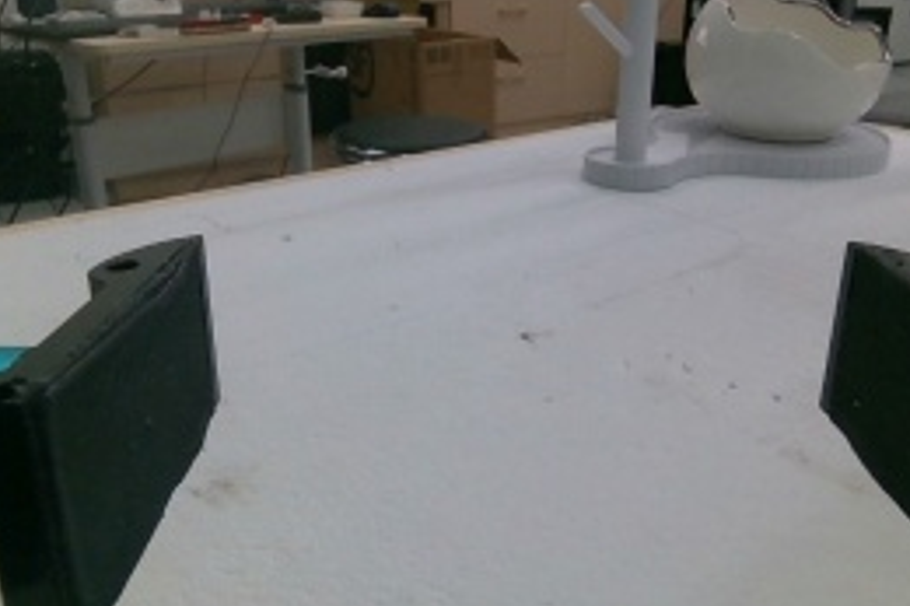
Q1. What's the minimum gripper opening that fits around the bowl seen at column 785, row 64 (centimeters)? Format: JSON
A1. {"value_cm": 12.9}

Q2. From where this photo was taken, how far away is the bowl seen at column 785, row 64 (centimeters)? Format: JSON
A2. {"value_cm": 49.9}

